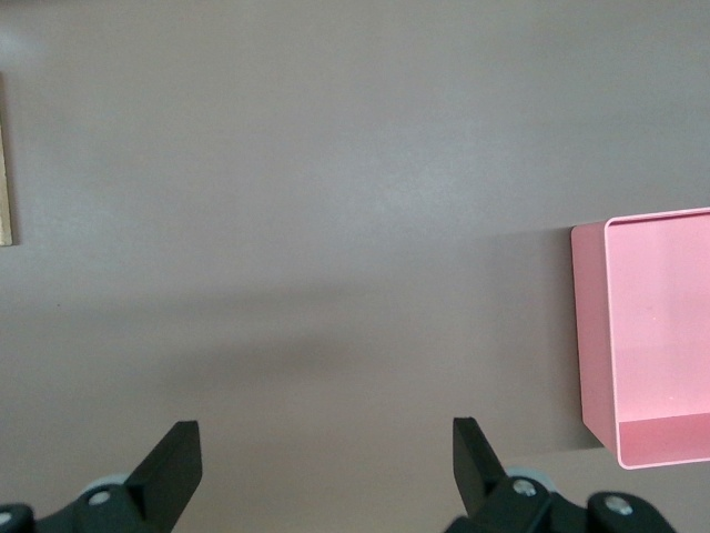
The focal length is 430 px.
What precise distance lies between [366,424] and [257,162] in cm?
41.3

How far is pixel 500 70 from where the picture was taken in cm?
60.0

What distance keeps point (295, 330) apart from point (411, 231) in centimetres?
22.0

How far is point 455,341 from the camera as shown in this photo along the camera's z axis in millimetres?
629

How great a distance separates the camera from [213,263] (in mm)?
616

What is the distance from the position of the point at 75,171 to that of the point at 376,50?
0.46 meters

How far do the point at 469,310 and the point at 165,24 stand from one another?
0.59m

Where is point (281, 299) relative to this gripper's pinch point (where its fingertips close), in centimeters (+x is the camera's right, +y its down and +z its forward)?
(-10.0, -1.5, 45.8)

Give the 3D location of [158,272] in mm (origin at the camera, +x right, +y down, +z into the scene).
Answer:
(-288, 6, 617)

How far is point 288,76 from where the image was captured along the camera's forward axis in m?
0.60

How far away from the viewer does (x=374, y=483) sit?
645 millimetres

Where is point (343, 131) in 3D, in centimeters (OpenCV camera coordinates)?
(-2.0, -19.2, 60.4)

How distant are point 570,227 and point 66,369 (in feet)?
2.51

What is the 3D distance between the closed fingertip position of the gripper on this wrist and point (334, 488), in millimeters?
552

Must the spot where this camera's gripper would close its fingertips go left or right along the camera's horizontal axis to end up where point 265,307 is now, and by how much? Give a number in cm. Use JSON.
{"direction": "left", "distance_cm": 12.2}

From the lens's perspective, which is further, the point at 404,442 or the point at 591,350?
the point at 404,442

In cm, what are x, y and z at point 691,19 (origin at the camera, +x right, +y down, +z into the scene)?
(46.5, -34.6, 59.5)

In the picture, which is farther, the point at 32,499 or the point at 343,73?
the point at 32,499

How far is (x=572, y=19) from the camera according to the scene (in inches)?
23.39

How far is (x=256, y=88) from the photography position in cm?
59.8

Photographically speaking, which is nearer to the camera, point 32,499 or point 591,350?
point 591,350

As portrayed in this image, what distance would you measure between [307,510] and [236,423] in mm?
172

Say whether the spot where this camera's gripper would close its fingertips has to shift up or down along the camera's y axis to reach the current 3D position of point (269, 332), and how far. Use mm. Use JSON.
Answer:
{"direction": "down", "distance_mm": 34}

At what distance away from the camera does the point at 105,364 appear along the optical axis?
0.63 m

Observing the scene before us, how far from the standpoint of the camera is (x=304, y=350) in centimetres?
62.8
